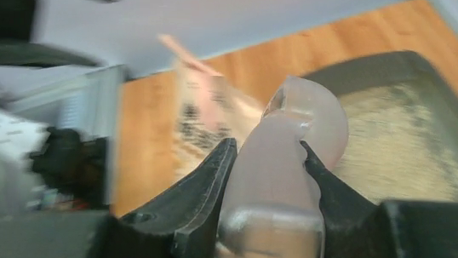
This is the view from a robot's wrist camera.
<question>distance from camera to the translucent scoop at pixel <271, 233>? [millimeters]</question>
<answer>Approx. 77 millimetres</answer>
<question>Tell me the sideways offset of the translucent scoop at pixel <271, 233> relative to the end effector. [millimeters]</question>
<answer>Right 8 millimetres</answer>
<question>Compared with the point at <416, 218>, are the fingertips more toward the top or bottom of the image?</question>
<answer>Top</answer>
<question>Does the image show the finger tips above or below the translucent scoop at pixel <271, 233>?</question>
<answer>Above</answer>
